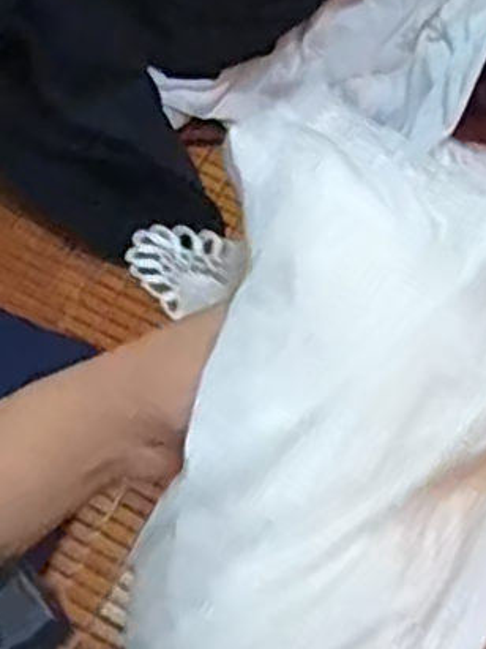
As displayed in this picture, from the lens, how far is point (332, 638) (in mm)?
361

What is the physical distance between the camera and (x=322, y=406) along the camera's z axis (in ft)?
1.154

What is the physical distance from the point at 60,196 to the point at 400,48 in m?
0.359

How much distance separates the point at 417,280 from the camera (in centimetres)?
36.3

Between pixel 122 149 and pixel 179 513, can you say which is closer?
pixel 179 513

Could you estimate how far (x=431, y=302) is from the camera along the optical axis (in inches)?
14.47

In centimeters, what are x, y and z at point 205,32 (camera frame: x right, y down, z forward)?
(-3.6, -27.8, 93.8)

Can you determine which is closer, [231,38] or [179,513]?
[179,513]

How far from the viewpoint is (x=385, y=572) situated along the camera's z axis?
36.3 cm

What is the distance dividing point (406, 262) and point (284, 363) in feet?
0.190

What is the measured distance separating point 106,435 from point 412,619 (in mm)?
137

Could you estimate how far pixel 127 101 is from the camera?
0.941 meters

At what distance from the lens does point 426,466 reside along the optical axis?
0.363 metres

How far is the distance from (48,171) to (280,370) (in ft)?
2.140

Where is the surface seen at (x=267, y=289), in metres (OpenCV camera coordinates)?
(0.009, -0.013, 0.361)

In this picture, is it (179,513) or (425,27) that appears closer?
(179,513)

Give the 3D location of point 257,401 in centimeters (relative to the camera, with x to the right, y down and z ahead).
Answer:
(0.5, 2.6, 35.1)

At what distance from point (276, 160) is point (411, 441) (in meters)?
0.113

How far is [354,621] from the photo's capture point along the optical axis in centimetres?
36.1

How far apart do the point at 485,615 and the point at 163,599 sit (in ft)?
0.412

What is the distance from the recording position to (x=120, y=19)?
939mm
